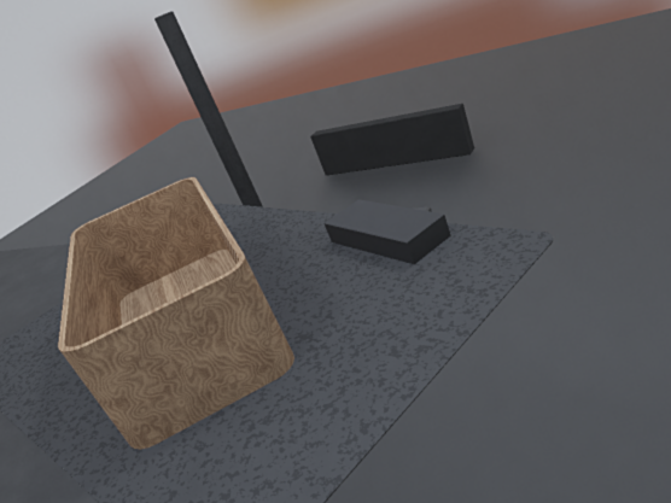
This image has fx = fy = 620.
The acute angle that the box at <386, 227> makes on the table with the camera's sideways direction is 51°.
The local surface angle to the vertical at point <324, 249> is 90°.
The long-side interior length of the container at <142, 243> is 26.8 centimetres.
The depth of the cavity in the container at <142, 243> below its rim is 8.6 centimetres.
